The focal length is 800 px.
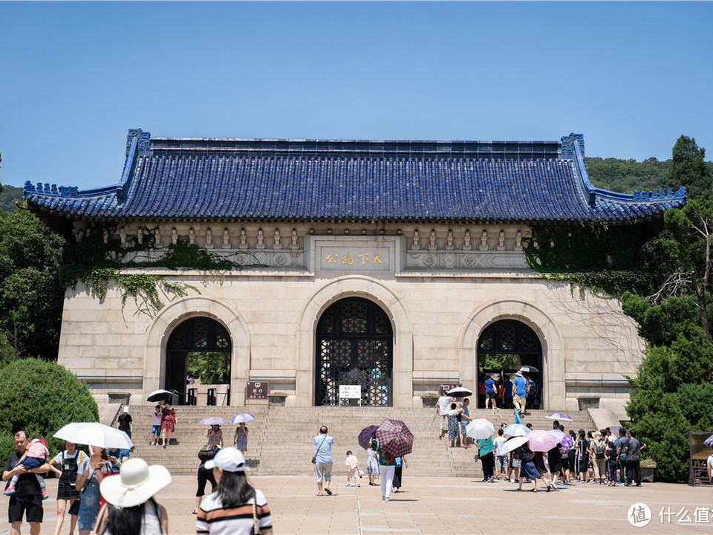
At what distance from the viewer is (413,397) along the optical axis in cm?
2549

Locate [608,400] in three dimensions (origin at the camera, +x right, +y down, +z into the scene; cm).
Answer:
(796, 419, 2516)

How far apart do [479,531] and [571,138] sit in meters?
21.4

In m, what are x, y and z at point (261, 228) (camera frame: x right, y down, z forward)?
(-3.15, -1.29, 26.27)

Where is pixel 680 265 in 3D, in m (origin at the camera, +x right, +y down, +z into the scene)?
(10.14, -0.06, 24.94)

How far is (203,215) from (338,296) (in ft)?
16.8

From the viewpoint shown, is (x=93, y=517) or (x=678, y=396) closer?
(x=93, y=517)

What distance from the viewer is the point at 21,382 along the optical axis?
782 inches

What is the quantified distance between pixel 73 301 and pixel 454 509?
16.9m

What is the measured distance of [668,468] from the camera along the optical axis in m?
20.8

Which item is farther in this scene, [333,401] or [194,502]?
[333,401]

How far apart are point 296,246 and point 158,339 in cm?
538

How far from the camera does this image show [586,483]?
64.8ft

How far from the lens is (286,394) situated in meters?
25.1

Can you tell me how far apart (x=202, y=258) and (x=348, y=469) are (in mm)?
11272

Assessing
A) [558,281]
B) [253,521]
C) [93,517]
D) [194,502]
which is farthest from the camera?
[558,281]

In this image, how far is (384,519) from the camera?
39.1ft

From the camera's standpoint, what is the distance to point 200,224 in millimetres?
26242

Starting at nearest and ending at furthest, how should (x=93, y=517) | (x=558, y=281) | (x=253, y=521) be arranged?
(x=253, y=521), (x=93, y=517), (x=558, y=281)

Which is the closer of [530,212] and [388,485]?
[388,485]

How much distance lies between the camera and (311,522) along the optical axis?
38.0 feet

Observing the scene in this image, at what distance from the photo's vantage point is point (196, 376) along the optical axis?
180 ft

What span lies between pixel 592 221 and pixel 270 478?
1367 cm
